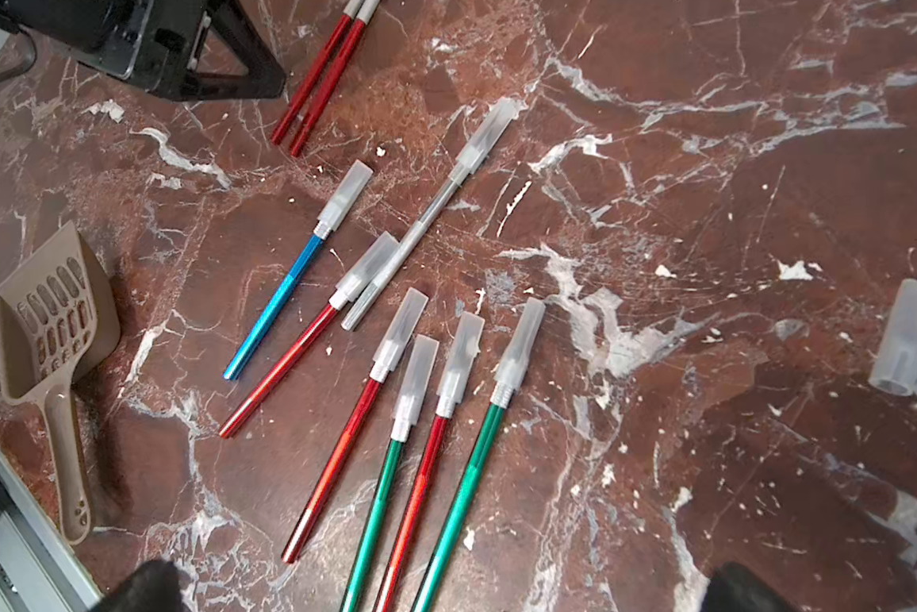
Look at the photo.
How far laterally do the gripper fingers have to travel to be aligned with the cap @ <515, 359> (centimetres)?
=> 3.5 right
What's the z-distance of the cap @ <515, 359> from the camera (centimetres)? Digits only.
=> 24.6
